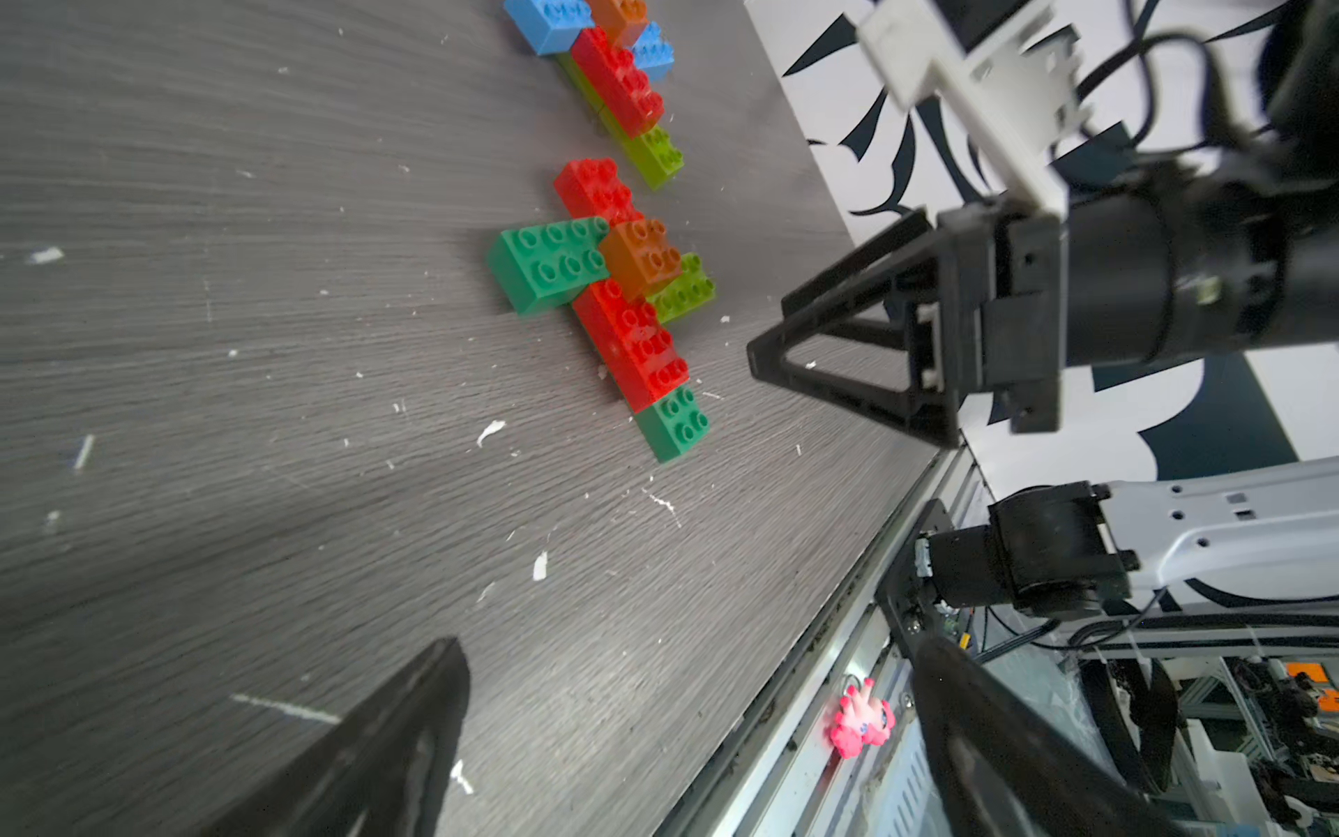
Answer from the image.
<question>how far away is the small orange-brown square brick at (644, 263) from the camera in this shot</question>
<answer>~0.245 m</answer>
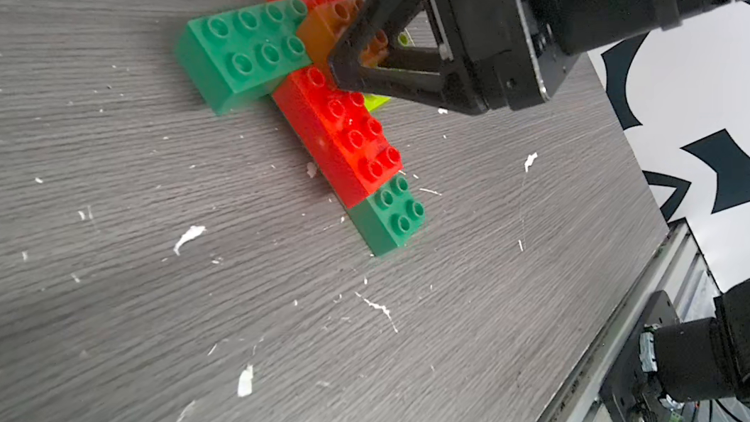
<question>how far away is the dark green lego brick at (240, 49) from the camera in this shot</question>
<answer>~0.213 m</answer>
